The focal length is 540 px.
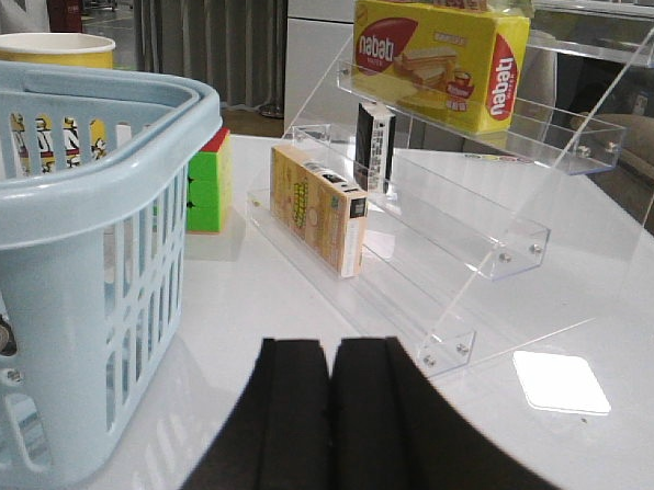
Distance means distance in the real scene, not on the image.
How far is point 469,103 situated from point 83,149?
300mm

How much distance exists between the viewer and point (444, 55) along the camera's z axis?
1.487ft

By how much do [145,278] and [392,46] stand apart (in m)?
0.335

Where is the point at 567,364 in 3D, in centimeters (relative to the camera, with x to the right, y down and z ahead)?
(18.4, 9.1, 42.1)

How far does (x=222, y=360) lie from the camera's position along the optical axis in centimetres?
39.8

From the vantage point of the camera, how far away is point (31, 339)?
0.748 ft

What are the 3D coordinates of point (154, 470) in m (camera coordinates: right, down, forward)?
(-0.098, 0.128, 0.310)

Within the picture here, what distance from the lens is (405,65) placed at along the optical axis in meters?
0.500

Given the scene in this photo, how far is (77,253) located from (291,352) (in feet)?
0.470

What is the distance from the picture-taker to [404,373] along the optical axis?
0.324 ft

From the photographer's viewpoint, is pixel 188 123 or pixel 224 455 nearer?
pixel 224 455

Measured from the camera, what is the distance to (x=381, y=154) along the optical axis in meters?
0.491

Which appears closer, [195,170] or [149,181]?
[149,181]

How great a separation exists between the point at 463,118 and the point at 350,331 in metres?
0.202

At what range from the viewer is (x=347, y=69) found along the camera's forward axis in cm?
58.2

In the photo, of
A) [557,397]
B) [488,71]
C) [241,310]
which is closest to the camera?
[557,397]

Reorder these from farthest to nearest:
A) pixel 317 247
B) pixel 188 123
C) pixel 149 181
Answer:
pixel 317 247
pixel 188 123
pixel 149 181

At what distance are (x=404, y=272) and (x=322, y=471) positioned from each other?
45.9cm

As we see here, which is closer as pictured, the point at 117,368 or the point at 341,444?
the point at 341,444

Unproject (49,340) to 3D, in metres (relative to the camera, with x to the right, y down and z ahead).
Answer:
(-0.118, 0.041, 0.232)

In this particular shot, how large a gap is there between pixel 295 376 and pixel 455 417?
0.096ft

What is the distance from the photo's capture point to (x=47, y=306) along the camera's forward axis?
8.72 inches

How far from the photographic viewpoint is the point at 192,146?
0.283 meters
